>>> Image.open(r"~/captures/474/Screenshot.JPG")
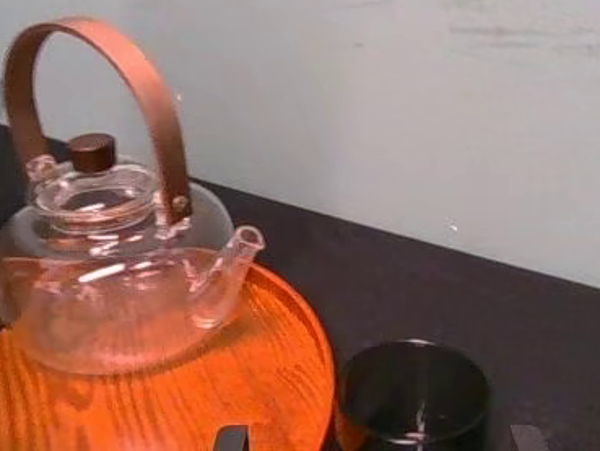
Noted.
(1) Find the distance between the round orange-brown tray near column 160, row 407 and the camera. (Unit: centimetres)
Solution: Close to 35.0 cm.
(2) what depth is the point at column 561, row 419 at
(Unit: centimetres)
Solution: Looks like 32.0 cm.
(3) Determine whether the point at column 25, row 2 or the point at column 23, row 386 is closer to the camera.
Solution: It's the point at column 23, row 386.
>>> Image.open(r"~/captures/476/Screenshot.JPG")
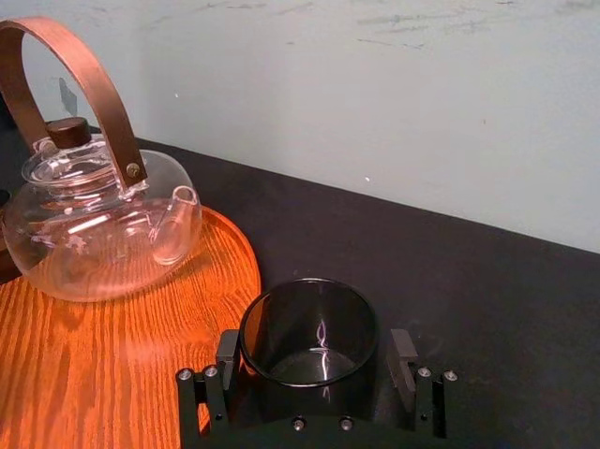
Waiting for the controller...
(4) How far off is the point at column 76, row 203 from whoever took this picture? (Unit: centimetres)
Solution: About 25.3 cm from the camera.
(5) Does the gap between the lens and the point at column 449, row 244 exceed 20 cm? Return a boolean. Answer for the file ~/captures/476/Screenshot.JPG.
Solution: True
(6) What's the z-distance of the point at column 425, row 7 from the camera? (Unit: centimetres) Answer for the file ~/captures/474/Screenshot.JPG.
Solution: 44.4 cm, roughly.
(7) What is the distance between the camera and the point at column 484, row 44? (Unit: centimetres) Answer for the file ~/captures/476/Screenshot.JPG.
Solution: It's roughly 27.1 cm from the lens.
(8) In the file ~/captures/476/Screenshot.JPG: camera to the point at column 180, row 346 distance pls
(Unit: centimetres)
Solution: The point at column 180, row 346 sits about 24.4 cm away.
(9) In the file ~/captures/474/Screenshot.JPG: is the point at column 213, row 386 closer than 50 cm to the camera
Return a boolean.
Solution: True
